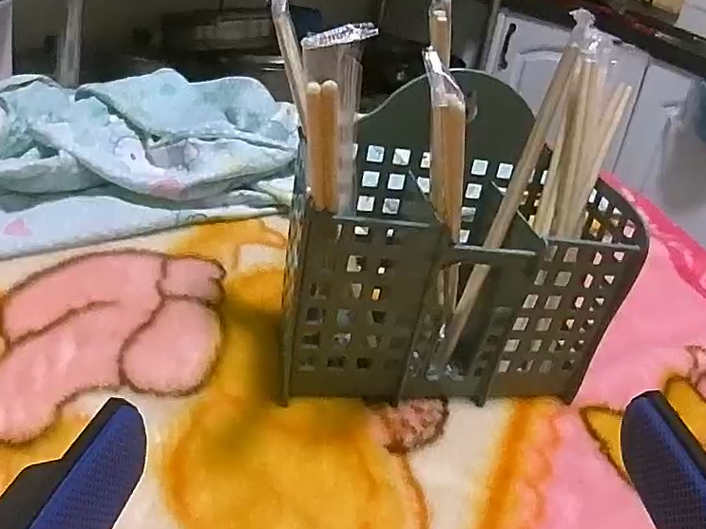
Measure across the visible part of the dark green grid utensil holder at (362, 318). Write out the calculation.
True span ≈ 17.5 cm
Edges: (463, 397), (467, 71)
Span in the image = √((467 - 463)² + (397 - 71)²) = 326 px
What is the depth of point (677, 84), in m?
1.267
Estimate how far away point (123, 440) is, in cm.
9.8
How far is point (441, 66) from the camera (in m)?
0.193
